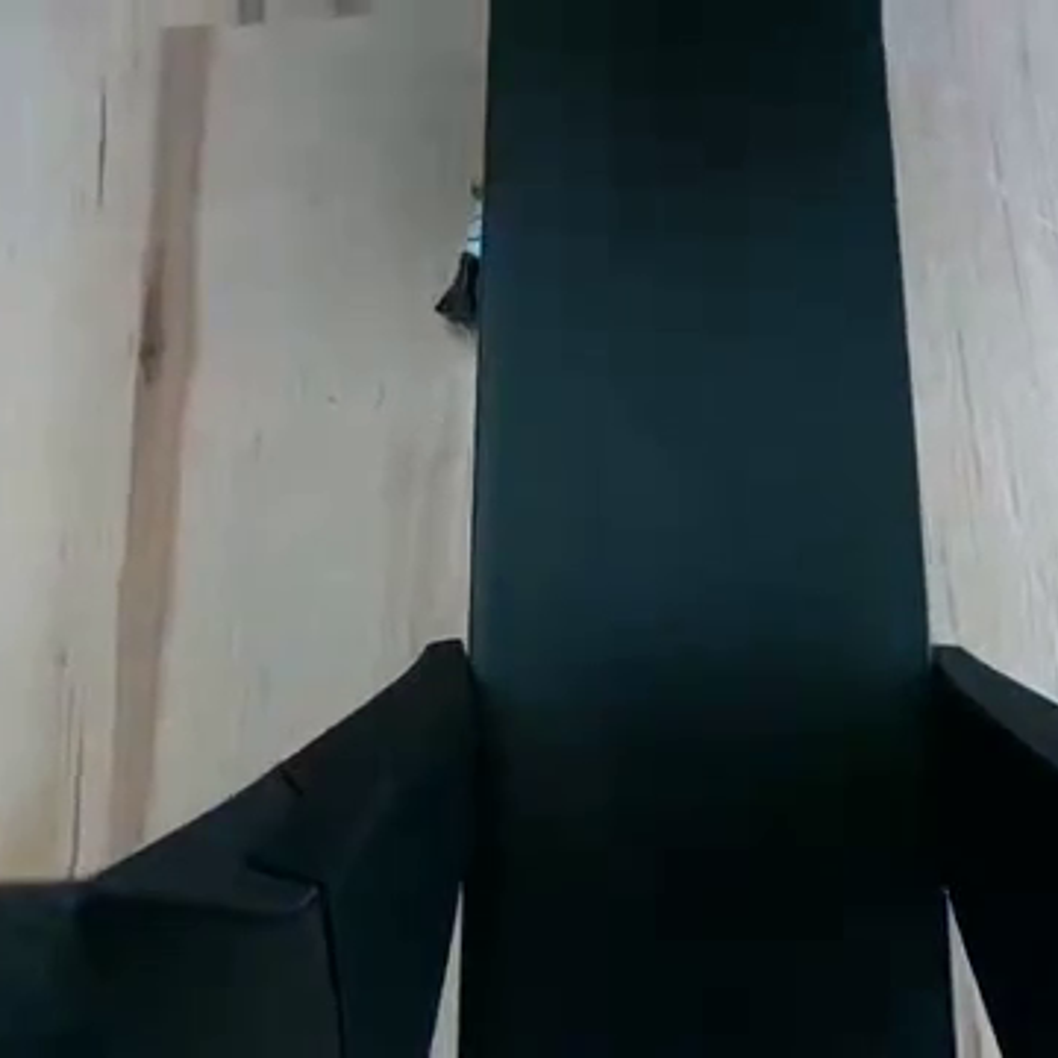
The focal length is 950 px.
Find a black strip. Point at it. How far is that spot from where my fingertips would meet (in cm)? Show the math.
Where the fingertips would meet: at (703, 693), depth ≈ 10.9 cm
Black strip: at (709, 900), depth ≈ 9.2 cm
Forward = object depth − fingertip depth = 9.2 − 10.9 = -1.7 cm
Right of the fingertips ≈ -0.1 cm
Down from the fingertips ≈ 1.7 cm
Total distance = √(forward² + right² + down²) = √((-1.7)² + (-0.1)² + 1.7²) = 2.4 cm
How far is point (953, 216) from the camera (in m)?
0.164
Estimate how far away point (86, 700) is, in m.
0.153
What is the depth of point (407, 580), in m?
0.154
